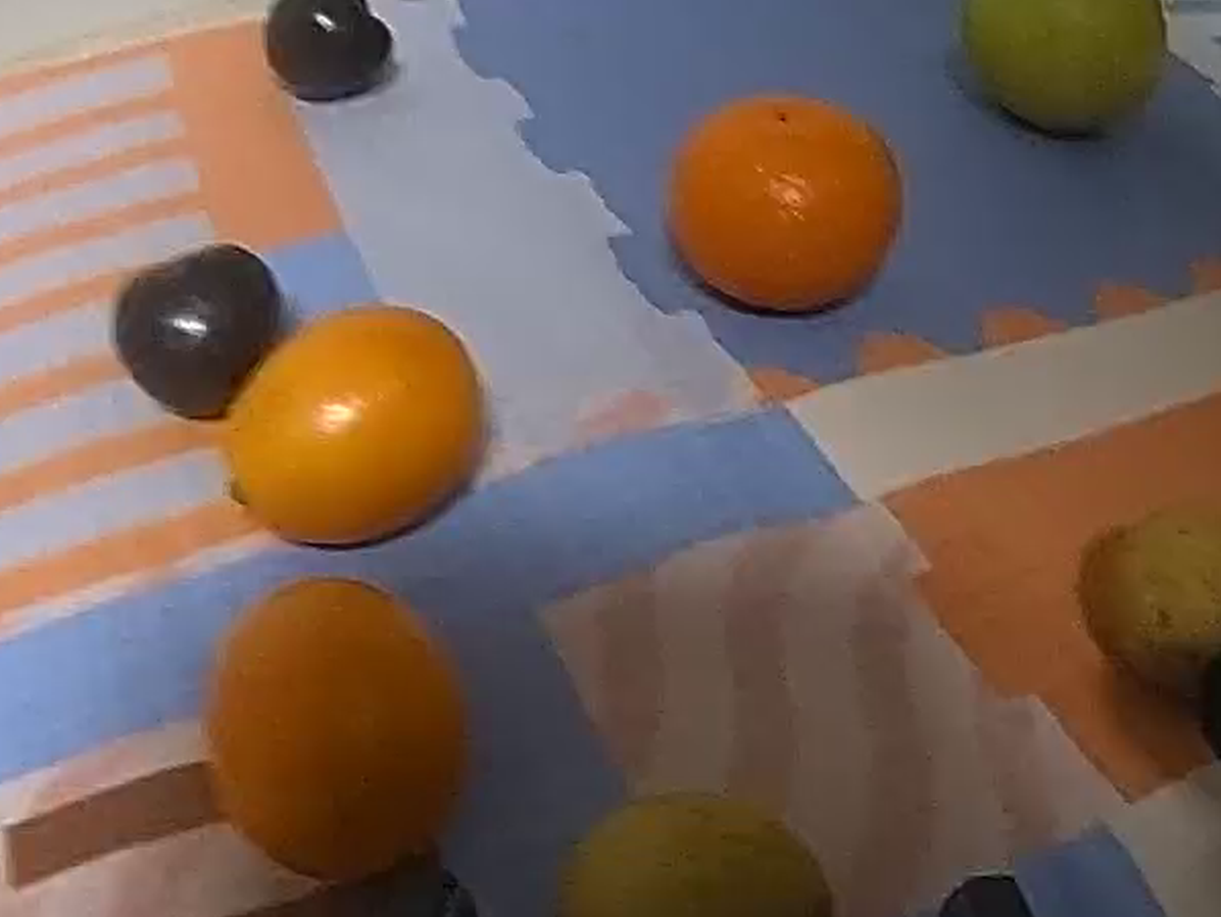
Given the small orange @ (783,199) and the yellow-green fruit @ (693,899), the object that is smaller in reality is the yellow-green fruit.
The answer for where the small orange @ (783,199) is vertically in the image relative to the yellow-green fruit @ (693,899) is up.
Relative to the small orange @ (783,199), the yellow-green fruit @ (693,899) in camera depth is closer.
